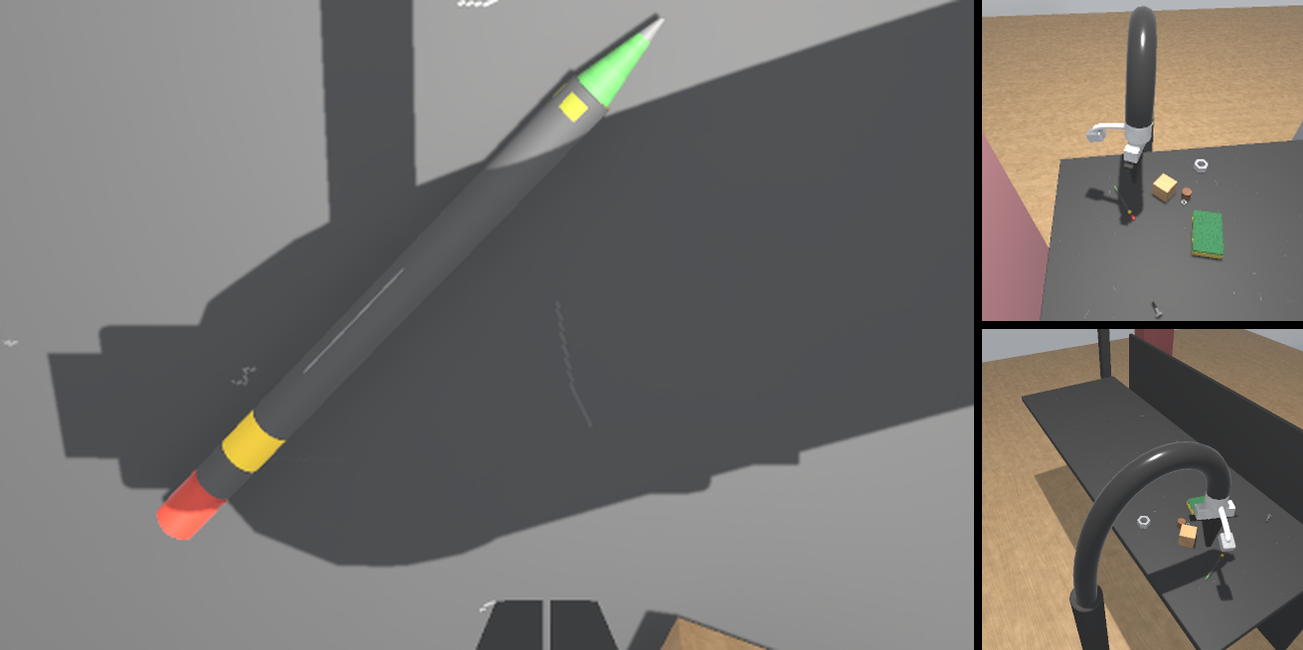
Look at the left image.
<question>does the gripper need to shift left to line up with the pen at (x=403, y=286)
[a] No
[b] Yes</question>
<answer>b</answer>
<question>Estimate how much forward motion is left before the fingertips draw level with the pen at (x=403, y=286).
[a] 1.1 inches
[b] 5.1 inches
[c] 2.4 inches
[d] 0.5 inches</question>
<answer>c</answer>
